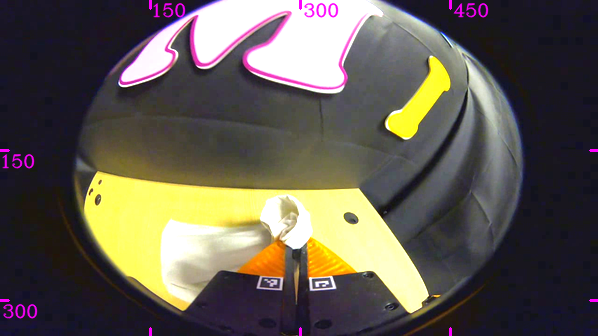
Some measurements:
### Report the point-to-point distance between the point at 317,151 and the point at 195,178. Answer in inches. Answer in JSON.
{"answer_in": 11.4}

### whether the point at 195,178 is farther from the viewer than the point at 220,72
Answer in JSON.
{"answer": true}

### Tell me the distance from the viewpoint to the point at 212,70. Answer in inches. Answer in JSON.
{"answer_in": 4.8}

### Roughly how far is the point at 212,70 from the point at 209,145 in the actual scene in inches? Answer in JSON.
{"answer_in": 5.7}

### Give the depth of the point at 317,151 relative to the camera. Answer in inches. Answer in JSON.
{"answer_in": 11.6}

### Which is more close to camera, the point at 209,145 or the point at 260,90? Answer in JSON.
{"answer": "point at 260,90"}

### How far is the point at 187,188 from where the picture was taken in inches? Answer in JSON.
{"answer_in": 12.8}

